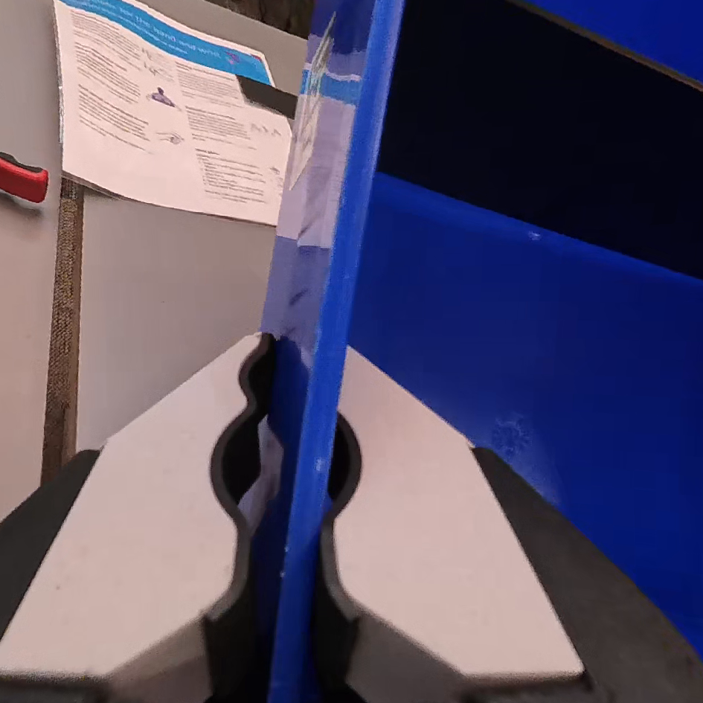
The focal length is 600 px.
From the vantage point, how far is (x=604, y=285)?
0.743 feet

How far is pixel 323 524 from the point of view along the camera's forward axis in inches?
3.53

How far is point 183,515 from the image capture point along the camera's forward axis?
0.258 ft

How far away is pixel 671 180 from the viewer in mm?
184

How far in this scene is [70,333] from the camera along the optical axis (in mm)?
353

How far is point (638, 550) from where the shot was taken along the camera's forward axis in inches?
8.56
